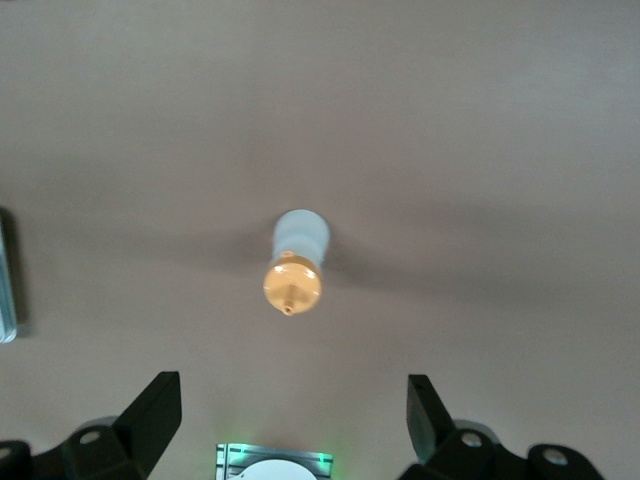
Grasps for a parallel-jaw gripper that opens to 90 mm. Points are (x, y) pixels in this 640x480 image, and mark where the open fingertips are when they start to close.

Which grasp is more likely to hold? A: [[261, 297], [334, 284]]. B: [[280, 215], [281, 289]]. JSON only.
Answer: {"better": "A", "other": "finger_hits_object"}

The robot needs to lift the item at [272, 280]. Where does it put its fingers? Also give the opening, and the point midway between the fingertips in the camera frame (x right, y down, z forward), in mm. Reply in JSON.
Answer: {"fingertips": [[258, 268], [332, 280]], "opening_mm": 73, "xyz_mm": [-26, 33, 382]}

